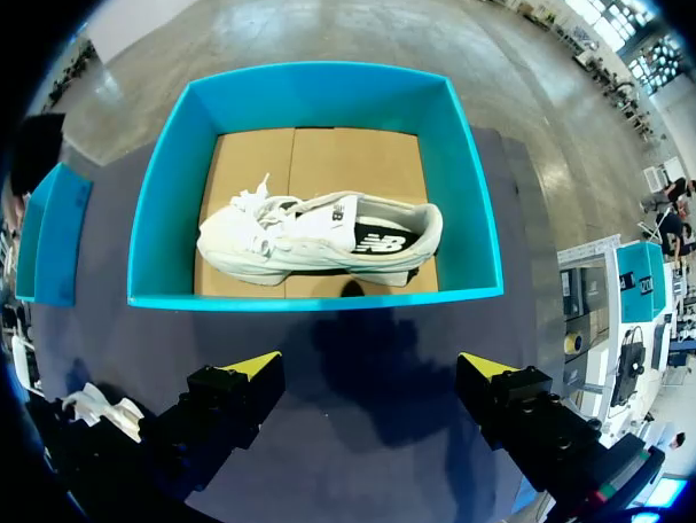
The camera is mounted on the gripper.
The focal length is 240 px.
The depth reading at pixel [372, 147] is thirty-five centimetres.
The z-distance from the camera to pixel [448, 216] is twenty-eight centimetres.
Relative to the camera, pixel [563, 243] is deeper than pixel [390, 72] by one hundred six centimetres.
